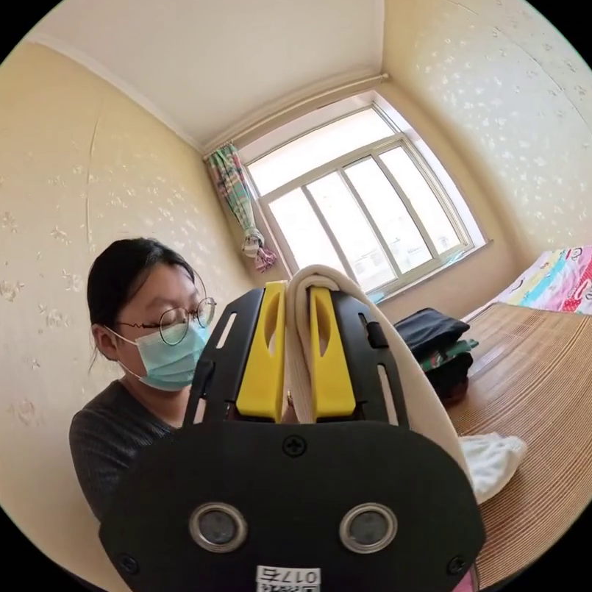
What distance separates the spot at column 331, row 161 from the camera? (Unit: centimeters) 190.7 cm
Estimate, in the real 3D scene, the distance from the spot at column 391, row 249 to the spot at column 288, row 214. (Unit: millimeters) 1127 mm
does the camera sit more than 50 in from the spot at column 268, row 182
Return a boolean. True
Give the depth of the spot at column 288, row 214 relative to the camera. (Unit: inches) 81.2 in
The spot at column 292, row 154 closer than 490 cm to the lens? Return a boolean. True
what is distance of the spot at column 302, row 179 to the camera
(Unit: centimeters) 198.9 cm
